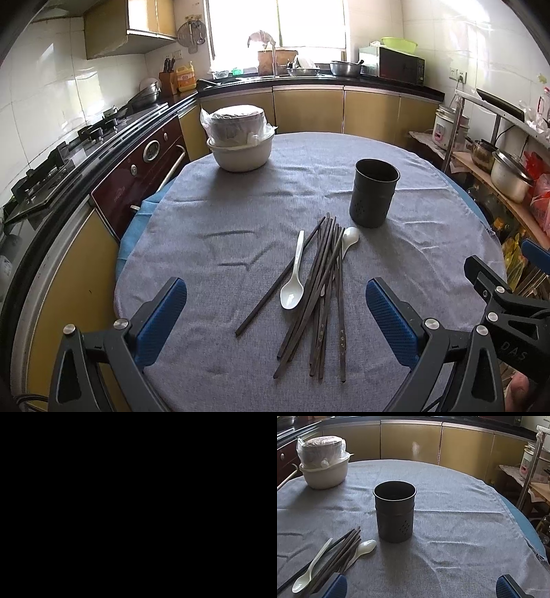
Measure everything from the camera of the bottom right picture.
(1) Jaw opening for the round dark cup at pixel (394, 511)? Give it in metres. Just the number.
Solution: 0.072
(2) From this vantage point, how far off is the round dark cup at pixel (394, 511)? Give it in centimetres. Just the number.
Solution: 31.2
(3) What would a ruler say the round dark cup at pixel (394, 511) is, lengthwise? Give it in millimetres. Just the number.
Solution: 125
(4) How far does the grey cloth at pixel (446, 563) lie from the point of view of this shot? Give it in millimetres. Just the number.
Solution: 327
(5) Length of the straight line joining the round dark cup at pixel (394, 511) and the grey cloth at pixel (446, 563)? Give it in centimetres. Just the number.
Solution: 13.5
